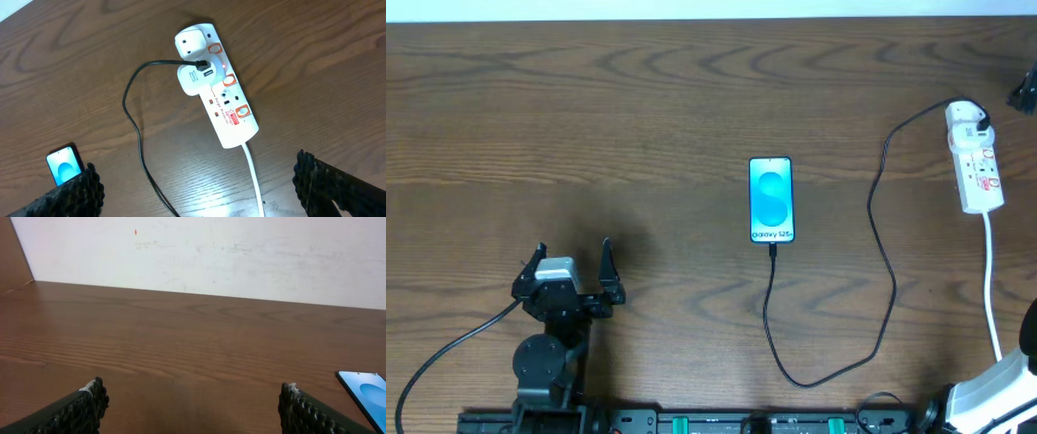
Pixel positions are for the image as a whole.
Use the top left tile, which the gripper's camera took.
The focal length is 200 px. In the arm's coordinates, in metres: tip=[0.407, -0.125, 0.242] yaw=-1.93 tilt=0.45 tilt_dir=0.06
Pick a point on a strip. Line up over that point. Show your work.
Strip: pixel (232, 114)
Where the gripper would land: (219, 126)
Offset right in the image: about 0.020 m
Offset up in the image: about 0.019 m
Image right, in the arm's axes = (cos(yaw), sin(yaw)) = (cos(-1.93), sin(-1.93)) = (-0.352, -0.936)
Image up, in the arm's axes = (-sin(yaw), cos(yaw)) = (0.936, -0.352)
Move = offset right * image right + offset up * image up = 0.020 * (-0.352, -0.936) + 0.019 * (0.936, -0.352) = (0.011, -0.025) m
Goal = tip + move = (0.407, -0.125) + (0.011, -0.025) = (0.418, -0.150) m
Distance to move = sqrt(0.011^2 + (-0.025)^2) = 0.027 m
Already lined up (within 0.02 m)? 0.027 >= 0.02, so no
